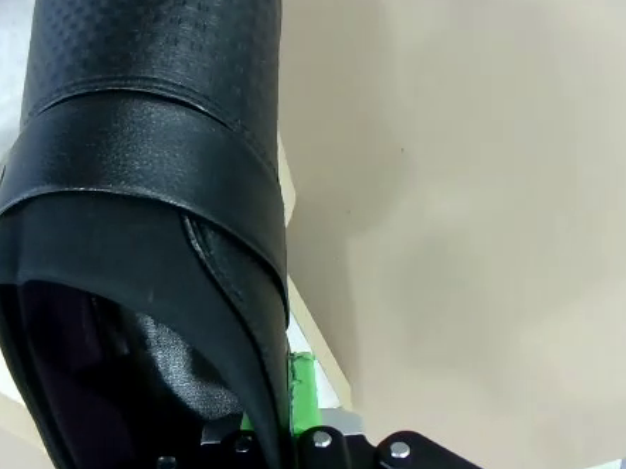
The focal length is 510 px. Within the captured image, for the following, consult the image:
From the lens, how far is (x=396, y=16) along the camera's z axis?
0.335m

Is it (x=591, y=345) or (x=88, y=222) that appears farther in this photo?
(x=591, y=345)

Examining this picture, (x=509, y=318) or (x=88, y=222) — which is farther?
(x=509, y=318)

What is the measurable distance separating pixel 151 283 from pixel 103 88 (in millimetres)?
42

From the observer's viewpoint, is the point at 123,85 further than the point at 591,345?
No

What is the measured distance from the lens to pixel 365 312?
41.4 cm

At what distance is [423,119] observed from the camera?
0.358m

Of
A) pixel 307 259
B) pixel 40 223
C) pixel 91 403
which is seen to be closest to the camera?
pixel 40 223

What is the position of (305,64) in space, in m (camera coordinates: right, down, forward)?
(-0.004, -0.121, 0.352)

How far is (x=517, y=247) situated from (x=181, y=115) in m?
0.345

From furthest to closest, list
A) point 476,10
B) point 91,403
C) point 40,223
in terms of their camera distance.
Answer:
point 476,10
point 91,403
point 40,223

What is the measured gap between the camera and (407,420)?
0.451 m

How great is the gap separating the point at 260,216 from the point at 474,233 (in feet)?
1.019

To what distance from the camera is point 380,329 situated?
0.418 metres

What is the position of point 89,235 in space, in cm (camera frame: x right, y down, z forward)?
(-3.8, 0.0, 8.2)

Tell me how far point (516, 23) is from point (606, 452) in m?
0.435

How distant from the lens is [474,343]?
1.367 ft

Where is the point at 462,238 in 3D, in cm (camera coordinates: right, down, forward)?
(11.5, 0.3, 38.6)

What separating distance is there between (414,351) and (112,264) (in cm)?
37.4

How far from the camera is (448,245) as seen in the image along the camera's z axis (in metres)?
0.388

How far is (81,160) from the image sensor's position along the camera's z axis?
0.283ft

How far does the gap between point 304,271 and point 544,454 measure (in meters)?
0.316

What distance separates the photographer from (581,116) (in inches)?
13.56
